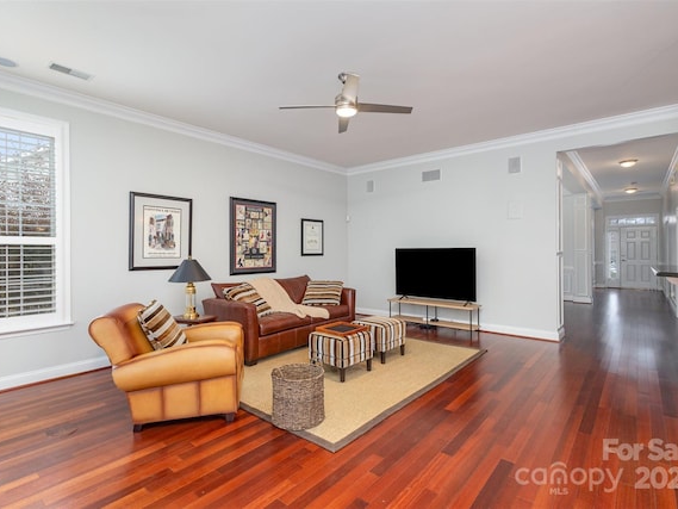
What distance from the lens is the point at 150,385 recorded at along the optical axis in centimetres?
257

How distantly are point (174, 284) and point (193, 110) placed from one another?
83.9 inches

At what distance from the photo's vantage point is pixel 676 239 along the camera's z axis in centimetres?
684

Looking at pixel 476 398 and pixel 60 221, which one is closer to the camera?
pixel 476 398

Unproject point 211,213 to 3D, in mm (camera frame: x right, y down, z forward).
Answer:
(-1757, -559, 5028)

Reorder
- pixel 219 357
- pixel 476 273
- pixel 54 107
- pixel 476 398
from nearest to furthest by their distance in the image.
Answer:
pixel 219 357
pixel 476 398
pixel 54 107
pixel 476 273

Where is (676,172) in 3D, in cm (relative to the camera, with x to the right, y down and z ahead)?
(638, -155, 674)

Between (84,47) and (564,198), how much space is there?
32.1 feet

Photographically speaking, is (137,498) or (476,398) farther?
(476,398)

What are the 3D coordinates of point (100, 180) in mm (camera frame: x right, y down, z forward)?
(-2601, -807, 3997)

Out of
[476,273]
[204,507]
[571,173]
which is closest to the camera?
[204,507]

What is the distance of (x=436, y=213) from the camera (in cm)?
612

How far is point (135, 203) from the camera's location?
13.9 ft

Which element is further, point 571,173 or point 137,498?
point 571,173

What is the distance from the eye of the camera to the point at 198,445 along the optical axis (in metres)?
2.45

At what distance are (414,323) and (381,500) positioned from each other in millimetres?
4296

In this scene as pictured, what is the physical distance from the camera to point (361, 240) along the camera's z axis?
710 cm

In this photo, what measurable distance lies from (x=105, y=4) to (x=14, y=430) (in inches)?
120

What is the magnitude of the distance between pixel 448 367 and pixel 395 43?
3.17m

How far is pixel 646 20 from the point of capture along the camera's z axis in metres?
2.51

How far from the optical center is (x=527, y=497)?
1.90 m

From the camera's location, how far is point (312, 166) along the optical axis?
6.53 meters

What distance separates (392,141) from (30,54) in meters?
4.11
